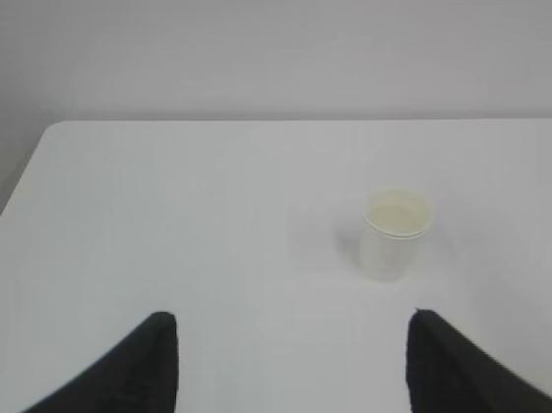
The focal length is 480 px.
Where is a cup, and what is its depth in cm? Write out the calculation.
Pixel: (398, 215)
Opposite edges: (390, 280), (400, 190)
Size in the image = √((400 - 390)² + (280 - 190)²) = 91 px
True size ≈ 9.7 cm
Depth = focal length · true size / size in the image = 480 · 9.7 / 91 = 51.2 cm
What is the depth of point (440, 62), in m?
0.70
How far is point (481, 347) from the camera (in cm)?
46.9
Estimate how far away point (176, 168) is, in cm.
65.9
